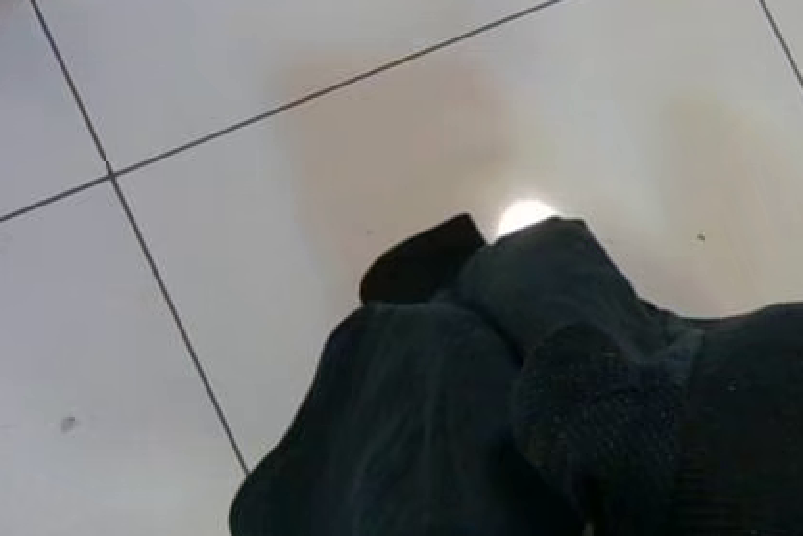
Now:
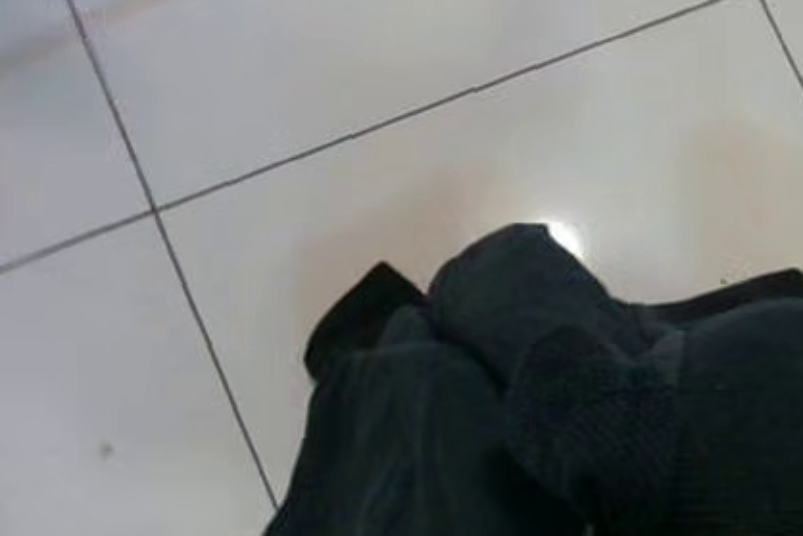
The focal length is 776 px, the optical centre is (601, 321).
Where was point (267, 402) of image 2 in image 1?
[237, 371]
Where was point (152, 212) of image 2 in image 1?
[109, 177]
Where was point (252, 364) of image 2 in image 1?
[220, 332]
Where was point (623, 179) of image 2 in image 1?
[598, 135]
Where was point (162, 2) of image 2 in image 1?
out of view
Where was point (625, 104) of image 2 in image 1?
[598, 58]
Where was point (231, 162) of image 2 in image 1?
[191, 124]
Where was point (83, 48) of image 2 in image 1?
[28, 7]
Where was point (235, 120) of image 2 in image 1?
[193, 80]
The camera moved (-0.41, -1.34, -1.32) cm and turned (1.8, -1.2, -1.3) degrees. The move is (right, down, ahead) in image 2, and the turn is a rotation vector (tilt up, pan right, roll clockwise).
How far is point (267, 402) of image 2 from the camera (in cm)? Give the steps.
In image 1: (237, 371)
Lens distortion: small
Without the rotation = (237, 371) rotated by (-1.8, 1.2, 1.3) degrees = (255, 387)
Parallax in y = 387 - 402 = -15 px
Pixels from centre = 387 - 321 = 66 px
Depth = (focal length × move down - pixels from centre × move ahead) / parallax = (776 × (-1.34) - 66 × (-1.32)) / (-15) = (-1039.84 - (-87.12)) / (-15) = -952.72 / (-15) = 63.5 cm
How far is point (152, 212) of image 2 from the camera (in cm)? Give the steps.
In image 1: (109, 177)
Lens distortion: small
Without the rotation = (109, 177) rotated by (-1.8, 1.2, 1.3) degrees = (137, 193)
Parallax in y = 193 - 212 = -19 px
Pixels from centre = 193 - 321 = -128 px
Depth = (focal length × move down - pixels from centre × move ahead) / parallax = (776 × (-1.34) - (-128) × (-1.32)) / (-19) = (-1039.84 - 168.96) / (-19) = -1208.8 / (-19) = 63.6 cm
